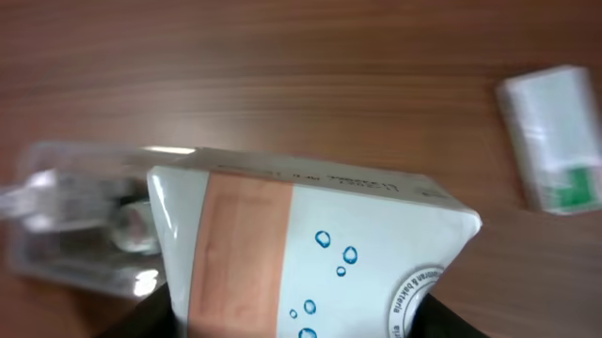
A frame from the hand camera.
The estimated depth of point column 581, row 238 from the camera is 26.6 cm.
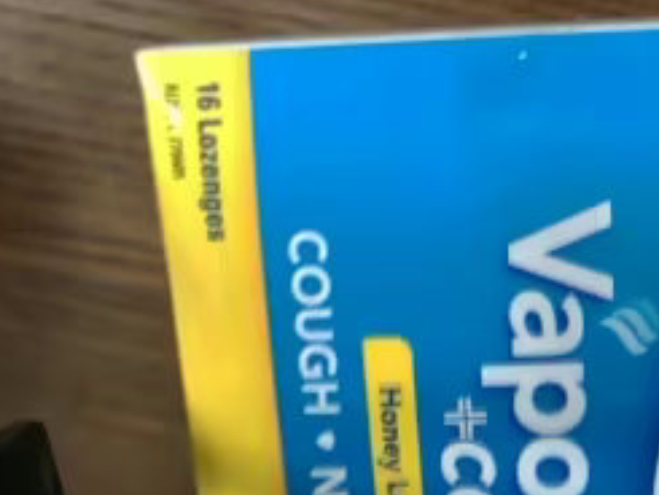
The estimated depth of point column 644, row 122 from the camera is 8.6 cm.
